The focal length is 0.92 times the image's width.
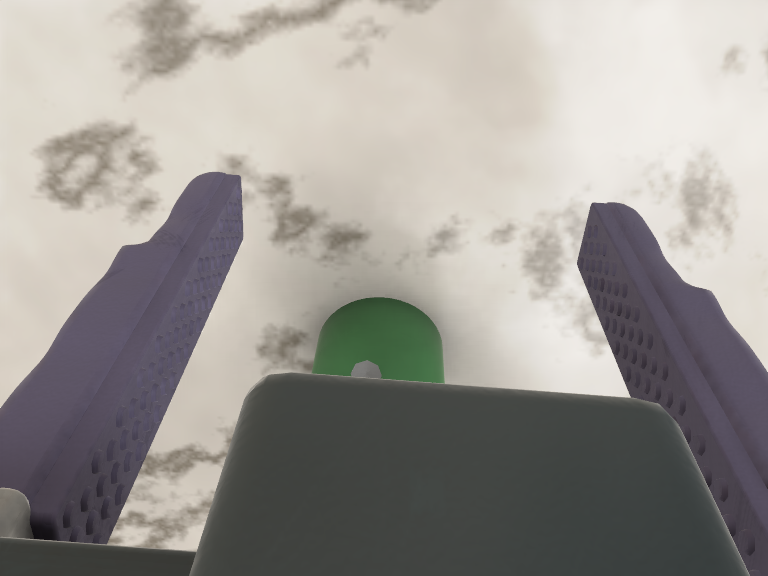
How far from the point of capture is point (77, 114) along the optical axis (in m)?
0.207

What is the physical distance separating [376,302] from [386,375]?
0.038m

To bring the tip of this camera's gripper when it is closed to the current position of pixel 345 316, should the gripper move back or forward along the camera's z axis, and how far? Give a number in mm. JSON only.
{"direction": "forward", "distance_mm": 65}

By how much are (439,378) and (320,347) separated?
4.1 centimetres

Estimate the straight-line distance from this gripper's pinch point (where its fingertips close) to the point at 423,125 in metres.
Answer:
0.049

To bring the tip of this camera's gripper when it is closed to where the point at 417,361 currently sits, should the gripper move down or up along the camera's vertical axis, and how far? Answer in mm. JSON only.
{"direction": "down", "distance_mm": 38}

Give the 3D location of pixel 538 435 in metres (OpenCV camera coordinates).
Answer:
(0.010, 0.010, 0.047)

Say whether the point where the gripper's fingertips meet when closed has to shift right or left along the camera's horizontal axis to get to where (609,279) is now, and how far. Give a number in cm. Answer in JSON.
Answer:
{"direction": "right", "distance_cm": 3.9}

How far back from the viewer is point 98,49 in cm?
19.7

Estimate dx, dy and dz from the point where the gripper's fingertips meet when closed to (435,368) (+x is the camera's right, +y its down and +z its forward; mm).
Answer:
(9, 41, 53)

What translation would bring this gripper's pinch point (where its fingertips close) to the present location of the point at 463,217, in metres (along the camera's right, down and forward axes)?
(0.018, -0.006, 0.053)

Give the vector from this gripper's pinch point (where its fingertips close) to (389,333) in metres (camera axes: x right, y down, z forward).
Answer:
(-0.005, 0.030, 0.052)

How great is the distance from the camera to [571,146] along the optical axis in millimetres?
207

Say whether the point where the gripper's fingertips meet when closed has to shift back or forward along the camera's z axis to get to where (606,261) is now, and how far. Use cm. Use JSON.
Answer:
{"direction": "back", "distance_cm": 2.0}

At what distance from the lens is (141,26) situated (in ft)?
0.635

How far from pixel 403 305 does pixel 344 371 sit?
1.54 inches

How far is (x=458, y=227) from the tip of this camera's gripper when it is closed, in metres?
0.057

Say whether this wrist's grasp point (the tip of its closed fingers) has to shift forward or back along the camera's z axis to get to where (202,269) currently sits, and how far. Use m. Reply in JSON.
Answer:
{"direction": "back", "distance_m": 0.036}

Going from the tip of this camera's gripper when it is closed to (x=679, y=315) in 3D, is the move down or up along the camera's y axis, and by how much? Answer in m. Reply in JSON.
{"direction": "down", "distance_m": 0.021}

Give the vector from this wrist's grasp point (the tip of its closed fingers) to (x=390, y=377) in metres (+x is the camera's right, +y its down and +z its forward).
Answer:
(-0.005, 0.042, 0.034)
